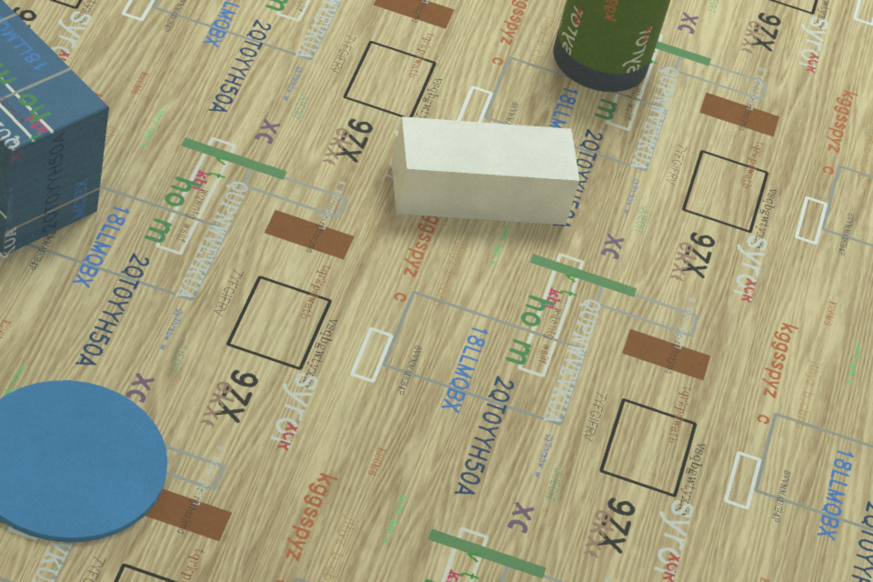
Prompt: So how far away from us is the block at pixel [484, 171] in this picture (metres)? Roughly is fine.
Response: 1.4 metres

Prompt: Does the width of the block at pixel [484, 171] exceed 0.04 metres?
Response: Yes

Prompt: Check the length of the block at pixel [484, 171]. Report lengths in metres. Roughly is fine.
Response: 0.1 metres

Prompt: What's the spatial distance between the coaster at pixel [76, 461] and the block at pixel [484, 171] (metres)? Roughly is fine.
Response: 0.3 metres

